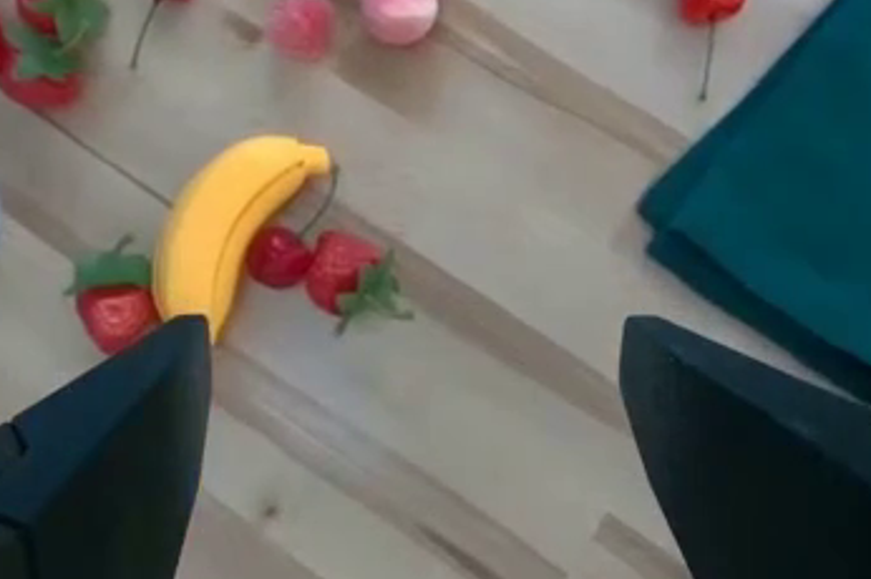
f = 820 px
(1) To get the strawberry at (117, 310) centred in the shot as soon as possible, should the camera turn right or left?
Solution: left
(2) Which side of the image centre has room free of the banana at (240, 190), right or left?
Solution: right
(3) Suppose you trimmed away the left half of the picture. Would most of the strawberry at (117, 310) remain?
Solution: no
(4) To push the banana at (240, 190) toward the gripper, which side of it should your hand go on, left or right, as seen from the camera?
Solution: left
